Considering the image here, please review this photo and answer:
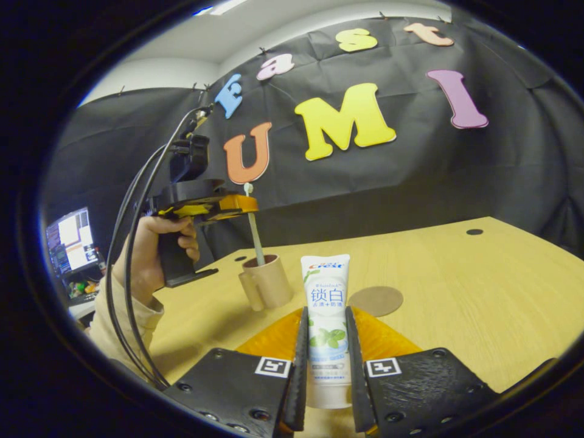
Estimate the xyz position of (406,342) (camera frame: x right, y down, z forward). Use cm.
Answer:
(5.6, 7.5, 7.1)

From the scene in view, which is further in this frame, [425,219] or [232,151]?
[232,151]

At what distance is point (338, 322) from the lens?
0.111 meters

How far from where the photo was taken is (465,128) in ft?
1.215

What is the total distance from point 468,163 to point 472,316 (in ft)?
1.823

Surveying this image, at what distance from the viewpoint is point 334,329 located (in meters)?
0.106

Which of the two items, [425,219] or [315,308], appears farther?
[425,219]

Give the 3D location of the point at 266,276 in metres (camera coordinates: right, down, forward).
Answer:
(-0.050, 0.118, 0.346)

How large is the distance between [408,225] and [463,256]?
1.000ft

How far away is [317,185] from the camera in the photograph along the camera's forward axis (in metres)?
0.733

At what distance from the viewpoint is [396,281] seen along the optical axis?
12.24 inches

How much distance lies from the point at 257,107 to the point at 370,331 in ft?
3.685

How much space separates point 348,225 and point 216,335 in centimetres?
58.7

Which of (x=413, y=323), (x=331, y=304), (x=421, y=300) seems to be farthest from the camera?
(x=421, y=300)

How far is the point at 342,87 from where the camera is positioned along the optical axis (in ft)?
2.077

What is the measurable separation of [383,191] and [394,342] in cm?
61.5

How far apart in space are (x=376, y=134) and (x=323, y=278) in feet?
2.125

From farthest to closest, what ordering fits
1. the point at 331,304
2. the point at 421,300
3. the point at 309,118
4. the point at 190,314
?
the point at 309,118
the point at 190,314
the point at 421,300
the point at 331,304

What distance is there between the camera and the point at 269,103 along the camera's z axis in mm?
843

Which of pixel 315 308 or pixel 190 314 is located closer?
pixel 315 308

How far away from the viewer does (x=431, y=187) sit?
514mm

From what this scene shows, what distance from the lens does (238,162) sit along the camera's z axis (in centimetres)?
96.4

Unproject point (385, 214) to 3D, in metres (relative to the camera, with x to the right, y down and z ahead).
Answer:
(0.320, -0.019, 0.619)
